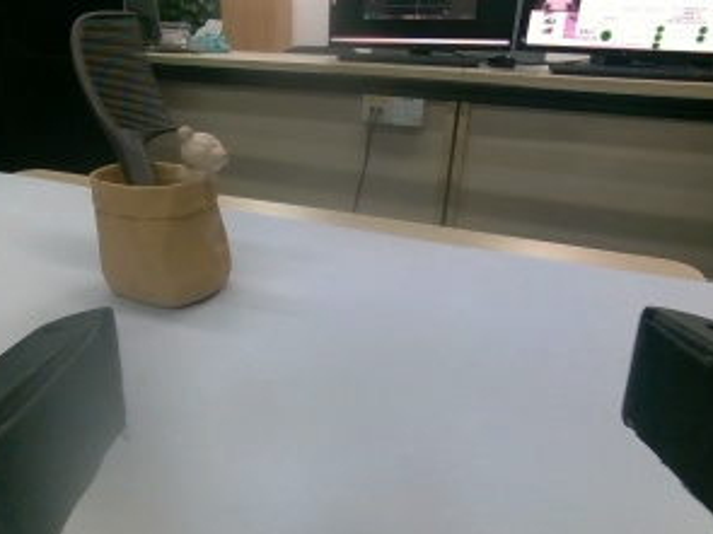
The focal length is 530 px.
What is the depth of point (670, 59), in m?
1.463
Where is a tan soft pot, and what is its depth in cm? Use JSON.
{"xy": [165, 247], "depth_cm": 31.3}
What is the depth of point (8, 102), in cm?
130.3
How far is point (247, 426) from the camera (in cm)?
23.6
